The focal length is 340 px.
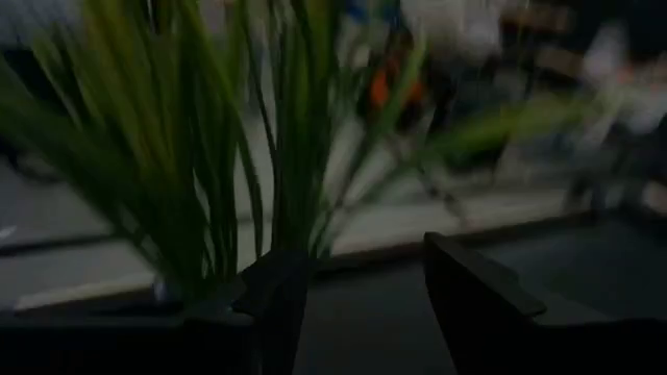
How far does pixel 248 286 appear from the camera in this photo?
0.068m

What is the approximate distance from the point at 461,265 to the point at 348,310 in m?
0.290

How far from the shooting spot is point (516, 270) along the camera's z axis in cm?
44.5

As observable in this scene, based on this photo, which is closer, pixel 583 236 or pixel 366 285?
pixel 366 285

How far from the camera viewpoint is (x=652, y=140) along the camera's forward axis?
9.989 feet

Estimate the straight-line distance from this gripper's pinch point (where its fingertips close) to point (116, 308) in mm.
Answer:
285

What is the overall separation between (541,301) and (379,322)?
303 millimetres

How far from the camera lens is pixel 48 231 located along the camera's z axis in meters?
1.397

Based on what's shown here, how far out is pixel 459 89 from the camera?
2.423 metres

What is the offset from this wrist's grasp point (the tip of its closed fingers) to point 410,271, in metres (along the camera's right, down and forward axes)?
(0.081, 0.079, 0.302)

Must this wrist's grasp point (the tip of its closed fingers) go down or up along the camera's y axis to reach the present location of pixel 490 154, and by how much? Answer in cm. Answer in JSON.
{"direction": "up", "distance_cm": 29.3}

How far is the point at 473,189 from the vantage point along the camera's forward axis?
2.335m

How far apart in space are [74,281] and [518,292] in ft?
5.135

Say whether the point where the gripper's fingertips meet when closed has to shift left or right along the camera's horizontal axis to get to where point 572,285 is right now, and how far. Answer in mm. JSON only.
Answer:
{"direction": "right", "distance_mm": 301}

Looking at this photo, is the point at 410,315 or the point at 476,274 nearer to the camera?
the point at 476,274

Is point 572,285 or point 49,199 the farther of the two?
point 49,199

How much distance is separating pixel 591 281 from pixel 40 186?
212.5 centimetres

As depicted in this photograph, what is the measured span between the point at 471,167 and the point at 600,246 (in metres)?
2.121

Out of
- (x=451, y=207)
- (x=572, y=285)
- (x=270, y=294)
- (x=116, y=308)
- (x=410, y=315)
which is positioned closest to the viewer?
(x=270, y=294)

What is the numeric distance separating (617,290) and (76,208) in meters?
1.907

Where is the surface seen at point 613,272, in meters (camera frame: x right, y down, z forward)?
(0.395, 0.116, 0.475)

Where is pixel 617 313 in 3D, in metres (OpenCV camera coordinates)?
(0.347, 0.150, 0.410)

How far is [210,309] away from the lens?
0.060 metres

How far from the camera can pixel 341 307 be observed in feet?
1.153

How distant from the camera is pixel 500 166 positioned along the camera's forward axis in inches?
106.65

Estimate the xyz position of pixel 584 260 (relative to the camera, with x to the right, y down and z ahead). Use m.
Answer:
(0.363, 0.102, 0.487)

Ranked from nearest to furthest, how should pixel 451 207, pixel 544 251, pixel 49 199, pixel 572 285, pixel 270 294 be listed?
pixel 270 294 → pixel 572 285 → pixel 544 251 → pixel 49 199 → pixel 451 207
